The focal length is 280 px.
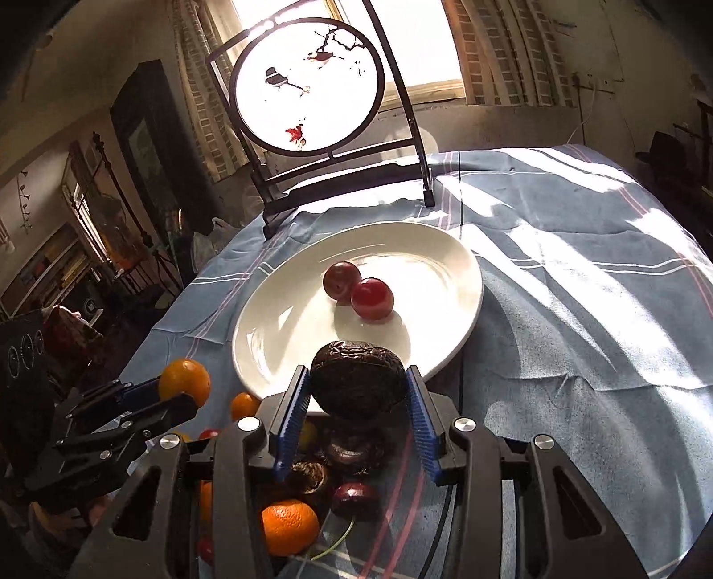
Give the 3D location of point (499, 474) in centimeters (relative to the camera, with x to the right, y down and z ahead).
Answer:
(3.7, 4.5, 5.5)

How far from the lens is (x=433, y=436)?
0.075 meters

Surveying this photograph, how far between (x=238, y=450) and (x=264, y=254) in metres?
0.455

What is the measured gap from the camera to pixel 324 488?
0.144m

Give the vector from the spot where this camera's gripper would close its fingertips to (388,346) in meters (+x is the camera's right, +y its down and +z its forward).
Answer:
(0.024, 0.000, 0.102)

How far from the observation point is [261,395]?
19.7 centimetres

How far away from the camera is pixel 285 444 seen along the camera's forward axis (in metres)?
0.073

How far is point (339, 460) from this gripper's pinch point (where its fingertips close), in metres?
0.068

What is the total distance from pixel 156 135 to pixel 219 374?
1.675 m

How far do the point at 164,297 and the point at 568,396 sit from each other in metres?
2.857

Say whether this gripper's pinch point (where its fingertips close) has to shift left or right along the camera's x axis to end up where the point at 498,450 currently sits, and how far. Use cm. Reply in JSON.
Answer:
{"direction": "right", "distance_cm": 4.0}

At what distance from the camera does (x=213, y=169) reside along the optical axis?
104.6cm

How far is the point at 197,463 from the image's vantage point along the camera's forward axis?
0.198 ft

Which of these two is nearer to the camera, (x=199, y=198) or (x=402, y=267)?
(x=402, y=267)

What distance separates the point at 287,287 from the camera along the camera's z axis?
0.340 m

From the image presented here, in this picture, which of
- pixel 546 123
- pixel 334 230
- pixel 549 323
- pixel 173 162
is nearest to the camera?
pixel 549 323

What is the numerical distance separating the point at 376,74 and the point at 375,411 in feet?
1.702

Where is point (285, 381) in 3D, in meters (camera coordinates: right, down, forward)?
(-0.066, 0.071, 0.236)

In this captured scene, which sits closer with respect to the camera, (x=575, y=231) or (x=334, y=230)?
(x=575, y=231)

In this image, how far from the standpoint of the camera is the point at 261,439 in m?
0.073

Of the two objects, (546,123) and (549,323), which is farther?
(546,123)

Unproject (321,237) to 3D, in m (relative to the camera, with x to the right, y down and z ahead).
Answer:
(-0.065, -0.115, 0.466)

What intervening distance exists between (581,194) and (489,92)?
2.199ft

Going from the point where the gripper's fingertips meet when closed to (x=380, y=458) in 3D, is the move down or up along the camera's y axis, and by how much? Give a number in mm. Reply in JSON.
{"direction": "down", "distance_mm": 63}

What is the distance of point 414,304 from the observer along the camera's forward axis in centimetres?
25.7

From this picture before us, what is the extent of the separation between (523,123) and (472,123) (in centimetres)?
21.7

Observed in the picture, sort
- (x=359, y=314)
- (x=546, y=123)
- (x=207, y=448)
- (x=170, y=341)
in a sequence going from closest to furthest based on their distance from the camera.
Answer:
(x=207, y=448), (x=359, y=314), (x=170, y=341), (x=546, y=123)
